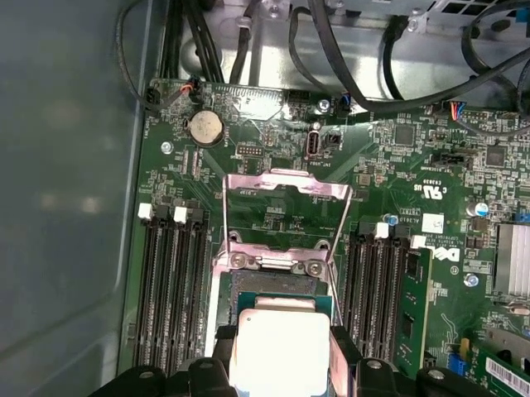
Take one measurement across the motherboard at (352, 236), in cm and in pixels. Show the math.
True span ≈ 23.4 cm
Opposite edges: (133, 225), (523, 245)
Span in the image = √((523 − 133)² + (245 − 225)²) = 391 px
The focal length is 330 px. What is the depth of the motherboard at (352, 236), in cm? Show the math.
Distance = focal length × true span / span in the image = 330 × 23.4 / 391 = 19.7 cm
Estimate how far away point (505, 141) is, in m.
0.203
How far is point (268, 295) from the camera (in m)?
0.156
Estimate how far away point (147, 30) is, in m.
0.198
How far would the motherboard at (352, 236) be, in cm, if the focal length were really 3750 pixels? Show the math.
Distance = focal length × true span / span in the image = 3750 × 23.4 / 391 = 224.4 cm
